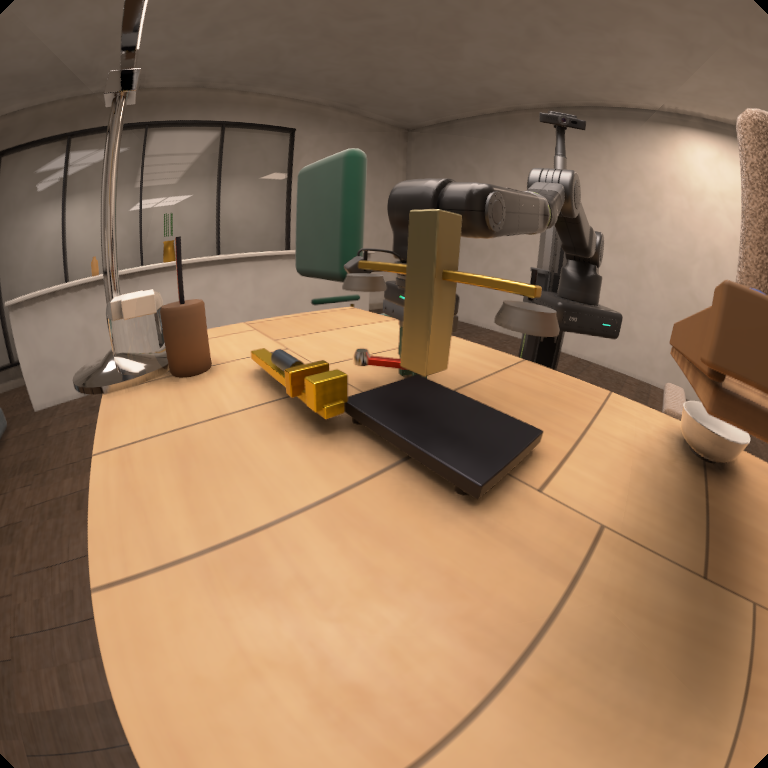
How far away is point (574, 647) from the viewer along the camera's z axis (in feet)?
0.38

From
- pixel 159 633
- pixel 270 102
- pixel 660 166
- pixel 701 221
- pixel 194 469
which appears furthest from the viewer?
pixel 270 102

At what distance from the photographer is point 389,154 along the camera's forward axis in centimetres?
434.0

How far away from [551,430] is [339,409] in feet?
0.81

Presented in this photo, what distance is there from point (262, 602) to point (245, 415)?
9.19 inches

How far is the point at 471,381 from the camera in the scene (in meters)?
0.47

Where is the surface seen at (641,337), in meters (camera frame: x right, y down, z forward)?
(2.912, -0.526, 2.793)

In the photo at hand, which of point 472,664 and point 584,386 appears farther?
point 584,386

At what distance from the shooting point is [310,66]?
7.327ft

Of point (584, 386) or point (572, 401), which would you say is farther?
point (584, 386)

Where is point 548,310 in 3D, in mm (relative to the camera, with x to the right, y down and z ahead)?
(103, -46, 180)

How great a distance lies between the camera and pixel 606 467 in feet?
0.90

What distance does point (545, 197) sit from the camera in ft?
1.36

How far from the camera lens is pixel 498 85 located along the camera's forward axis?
2.41 metres

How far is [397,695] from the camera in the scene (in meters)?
0.10

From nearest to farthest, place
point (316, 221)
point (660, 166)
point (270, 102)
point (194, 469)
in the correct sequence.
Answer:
point (194, 469) → point (316, 221) → point (660, 166) → point (270, 102)

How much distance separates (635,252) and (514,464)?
151.90 inches

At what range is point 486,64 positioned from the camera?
2020 mm

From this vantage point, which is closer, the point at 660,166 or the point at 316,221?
the point at 316,221

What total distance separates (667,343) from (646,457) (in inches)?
144.17

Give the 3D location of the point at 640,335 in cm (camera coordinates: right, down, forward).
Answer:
(290.1, -54.9, 279.8)

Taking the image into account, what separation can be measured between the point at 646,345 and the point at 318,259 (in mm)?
3545

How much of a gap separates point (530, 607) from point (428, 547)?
0.08 meters
